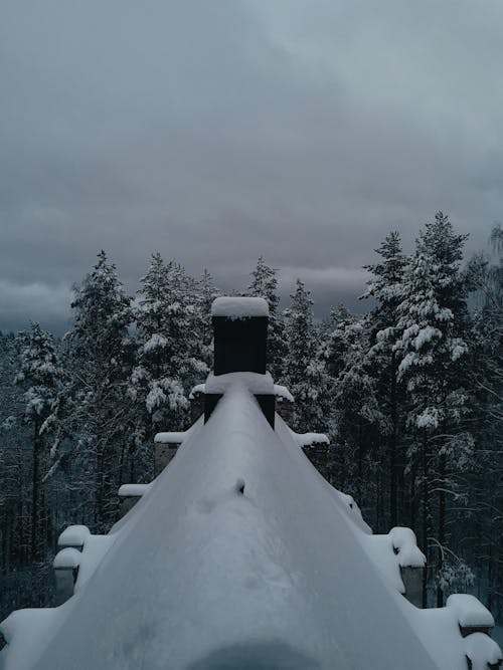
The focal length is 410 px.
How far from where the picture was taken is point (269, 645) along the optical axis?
1191mm

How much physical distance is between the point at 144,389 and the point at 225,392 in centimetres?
1387

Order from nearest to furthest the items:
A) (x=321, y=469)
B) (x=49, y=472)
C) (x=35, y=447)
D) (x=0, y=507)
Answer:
(x=321, y=469)
(x=49, y=472)
(x=35, y=447)
(x=0, y=507)

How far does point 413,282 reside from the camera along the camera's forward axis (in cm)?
1495

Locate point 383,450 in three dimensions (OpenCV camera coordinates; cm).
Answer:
(814, 712, 2527)

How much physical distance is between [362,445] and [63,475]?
76.7 ft

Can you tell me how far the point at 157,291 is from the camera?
19.7 meters

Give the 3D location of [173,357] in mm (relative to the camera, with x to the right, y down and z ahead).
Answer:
(-3693, 1048, 19438)

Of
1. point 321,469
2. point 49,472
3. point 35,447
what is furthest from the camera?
point 35,447

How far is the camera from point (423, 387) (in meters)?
15.1

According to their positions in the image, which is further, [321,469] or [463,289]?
[463,289]

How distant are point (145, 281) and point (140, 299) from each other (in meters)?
1.03

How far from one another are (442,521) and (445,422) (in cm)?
364

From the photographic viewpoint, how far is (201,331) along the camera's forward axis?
25266 millimetres

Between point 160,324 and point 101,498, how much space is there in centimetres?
799

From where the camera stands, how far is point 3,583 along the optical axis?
21188mm

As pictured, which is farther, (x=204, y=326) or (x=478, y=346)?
(x=204, y=326)

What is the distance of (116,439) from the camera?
66.6ft

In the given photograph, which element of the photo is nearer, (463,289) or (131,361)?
(463,289)

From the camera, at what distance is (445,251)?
15.4m

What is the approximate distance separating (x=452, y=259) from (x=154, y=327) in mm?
13031

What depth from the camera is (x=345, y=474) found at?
25.4 meters

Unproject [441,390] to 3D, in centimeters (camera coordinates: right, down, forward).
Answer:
(689, 201, 1491)
